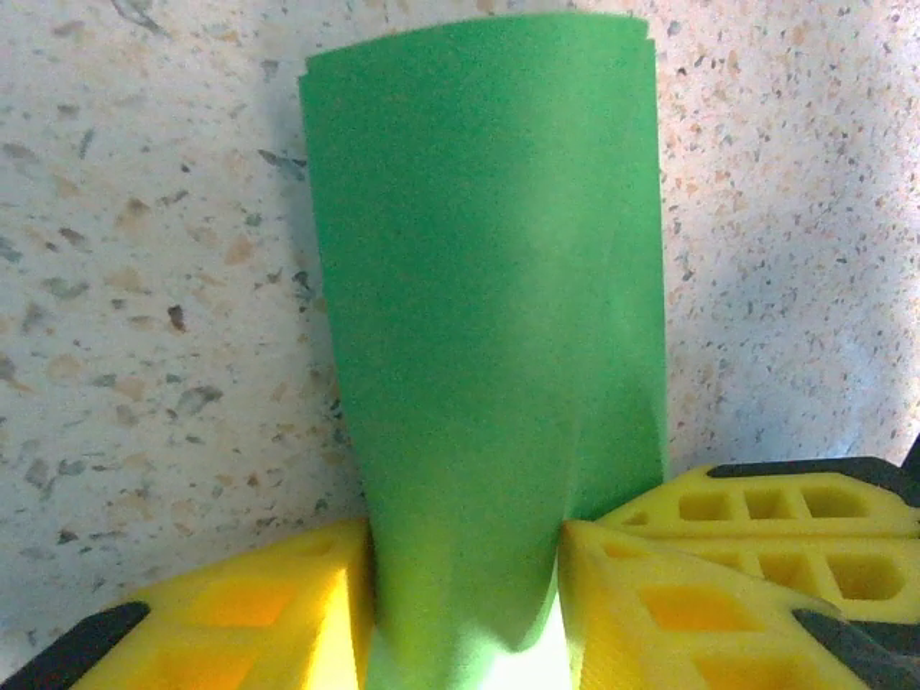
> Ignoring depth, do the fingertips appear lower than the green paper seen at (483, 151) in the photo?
yes
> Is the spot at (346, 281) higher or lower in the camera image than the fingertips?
higher
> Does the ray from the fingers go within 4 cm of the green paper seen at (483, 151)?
no
